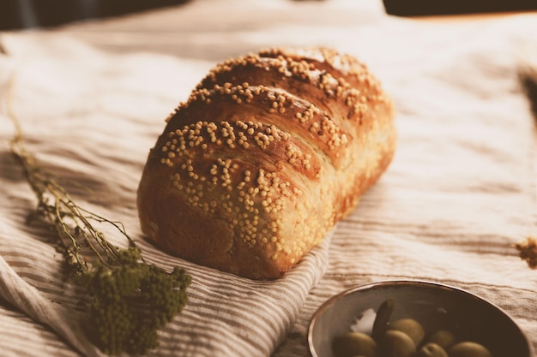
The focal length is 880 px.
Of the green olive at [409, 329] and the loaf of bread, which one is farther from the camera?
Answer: The loaf of bread.
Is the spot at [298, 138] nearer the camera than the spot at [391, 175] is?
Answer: Yep.
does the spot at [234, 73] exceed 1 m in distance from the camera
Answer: Nope.
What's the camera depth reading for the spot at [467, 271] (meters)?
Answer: Approximately 0.664 m.
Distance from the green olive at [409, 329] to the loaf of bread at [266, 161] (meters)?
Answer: Approximately 0.169 m.
